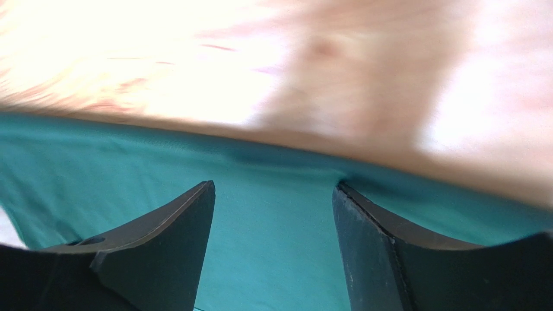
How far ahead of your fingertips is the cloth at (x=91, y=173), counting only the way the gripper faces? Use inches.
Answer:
roughly 2.4 inches
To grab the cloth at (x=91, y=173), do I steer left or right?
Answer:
left
